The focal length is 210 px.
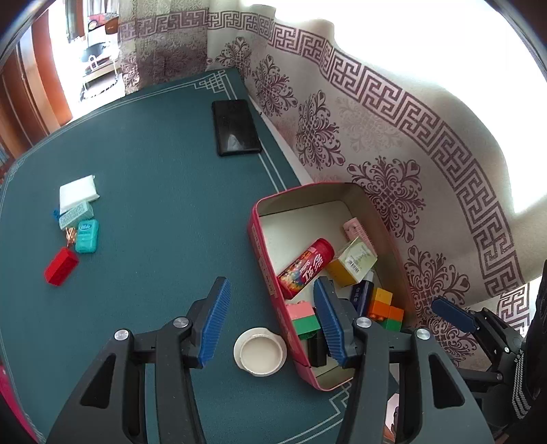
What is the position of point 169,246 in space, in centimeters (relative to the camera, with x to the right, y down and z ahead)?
(-13.5, 2.5, 25.9)

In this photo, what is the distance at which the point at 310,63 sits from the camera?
24.7 cm

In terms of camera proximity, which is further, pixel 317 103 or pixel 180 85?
pixel 180 85

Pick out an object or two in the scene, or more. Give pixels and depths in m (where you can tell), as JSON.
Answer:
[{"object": "black phone", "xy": [236, 126], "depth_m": 0.358}, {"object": "teal box", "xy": [87, 236]}, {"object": "red brick", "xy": [61, 266]}, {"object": "red tin", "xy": [307, 268], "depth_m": 0.251}, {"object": "white round cup", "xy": [260, 352], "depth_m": 0.214}]

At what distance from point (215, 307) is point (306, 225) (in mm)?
236

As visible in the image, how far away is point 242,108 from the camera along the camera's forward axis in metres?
0.383

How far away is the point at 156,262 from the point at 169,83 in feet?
1.472

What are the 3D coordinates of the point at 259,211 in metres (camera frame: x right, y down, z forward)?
(-0.014, -0.022, 0.275)

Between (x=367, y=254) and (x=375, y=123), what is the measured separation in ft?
0.556

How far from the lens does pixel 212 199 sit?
0.298 m

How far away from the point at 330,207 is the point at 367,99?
182mm

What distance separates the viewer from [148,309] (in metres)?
0.220

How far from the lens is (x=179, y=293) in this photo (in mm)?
238

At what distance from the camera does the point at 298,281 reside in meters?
0.243

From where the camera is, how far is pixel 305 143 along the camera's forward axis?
324 mm

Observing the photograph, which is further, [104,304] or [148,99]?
[148,99]

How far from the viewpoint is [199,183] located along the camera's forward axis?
305 mm
